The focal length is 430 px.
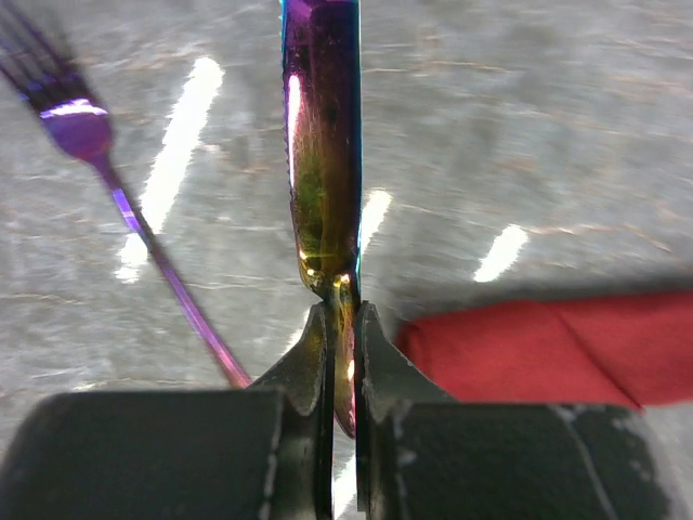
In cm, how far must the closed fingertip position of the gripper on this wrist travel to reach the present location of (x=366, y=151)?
8.7

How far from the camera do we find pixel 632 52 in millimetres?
206

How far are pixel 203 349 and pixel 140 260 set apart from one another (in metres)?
0.057

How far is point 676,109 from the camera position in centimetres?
22.4

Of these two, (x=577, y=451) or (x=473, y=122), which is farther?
(x=473, y=122)

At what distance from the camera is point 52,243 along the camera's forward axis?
0.186m

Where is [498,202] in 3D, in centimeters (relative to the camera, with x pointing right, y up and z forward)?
(7.7, 3.2, 22.4)

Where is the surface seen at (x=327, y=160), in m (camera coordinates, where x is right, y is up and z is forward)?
(-0.007, 0.027, 0.114)

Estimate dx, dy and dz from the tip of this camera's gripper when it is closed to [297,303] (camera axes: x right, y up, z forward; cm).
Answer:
(-2.7, -0.3, 7.4)

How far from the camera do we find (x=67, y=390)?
22.3 cm

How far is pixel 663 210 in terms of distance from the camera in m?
0.249

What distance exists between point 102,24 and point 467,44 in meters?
0.149

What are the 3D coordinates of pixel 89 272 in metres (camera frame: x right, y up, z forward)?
(-0.122, -0.005, 0.194)

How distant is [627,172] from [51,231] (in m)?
0.291

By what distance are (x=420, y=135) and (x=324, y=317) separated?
0.114 meters

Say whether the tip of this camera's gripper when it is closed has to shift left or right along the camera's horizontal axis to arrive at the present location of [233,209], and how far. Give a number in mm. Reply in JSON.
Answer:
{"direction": "left", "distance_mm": 54}

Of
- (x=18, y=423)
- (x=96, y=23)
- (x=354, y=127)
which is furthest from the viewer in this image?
(x=18, y=423)

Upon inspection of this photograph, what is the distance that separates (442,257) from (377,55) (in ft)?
0.347

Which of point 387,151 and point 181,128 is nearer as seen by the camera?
point 181,128

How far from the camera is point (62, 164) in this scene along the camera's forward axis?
0.174 meters

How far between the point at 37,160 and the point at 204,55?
81 millimetres

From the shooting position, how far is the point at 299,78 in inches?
4.22

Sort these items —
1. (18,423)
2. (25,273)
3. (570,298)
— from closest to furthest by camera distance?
(25,273) → (18,423) → (570,298)

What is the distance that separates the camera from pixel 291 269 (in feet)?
0.705

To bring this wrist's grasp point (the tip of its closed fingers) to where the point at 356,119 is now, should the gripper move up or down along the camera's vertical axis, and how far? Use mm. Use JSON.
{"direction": "up", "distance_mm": 57}

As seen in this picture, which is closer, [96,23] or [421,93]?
[96,23]

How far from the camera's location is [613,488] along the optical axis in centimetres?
3.0
